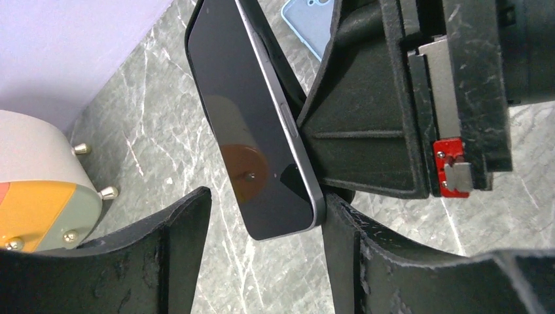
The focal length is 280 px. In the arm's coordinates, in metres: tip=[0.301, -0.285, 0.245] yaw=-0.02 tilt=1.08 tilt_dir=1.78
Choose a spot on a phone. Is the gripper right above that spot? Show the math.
Phone: pixel (272, 176)
Going straight down, the gripper lands at: (266, 192)
Error right in the image ~ 0.004 m
Error up in the image ~ 0.007 m
Image right, in the arm's axes = (cos(yaw), sin(yaw)) = (cos(-0.02), sin(-0.02)) = (1.000, -0.020)
Image up, in the arm's axes = (-sin(yaw), cos(yaw)) = (0.020, 1.000)
Move = error right * image right + error up * image up = 0.004 * (1.000, -0.020) + 0.007 * (0.020, 1.000) = (0.004, 0.007) m
Goal = tip + move = (0.301, -0.285) + (0.004, 0.007) = (0.305, -0.278) m
Distance to move = sqrt(0.004**2 + 0.007**2) = 0.008 m
Lined up (within 0.02 m)? 0.008 < 0.02, so yes
